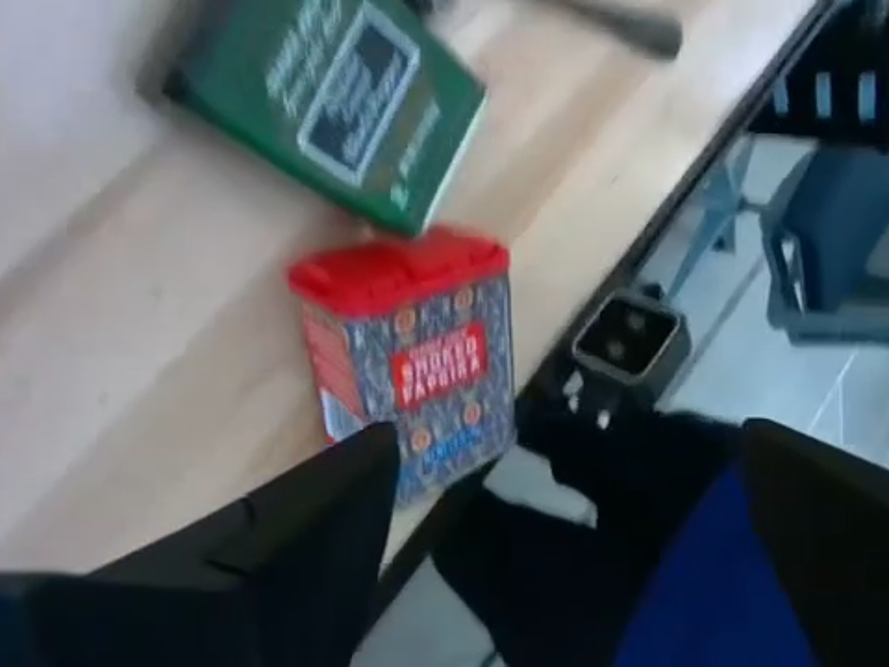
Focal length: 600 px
Operator: Which way, and how far, should the hand shift sideways to be centered on the red-lidded spice tin seen at (412,356)? Measure in millimetres. A rough figure will do. Leave out the unit. Positive means right.
Robot: -43
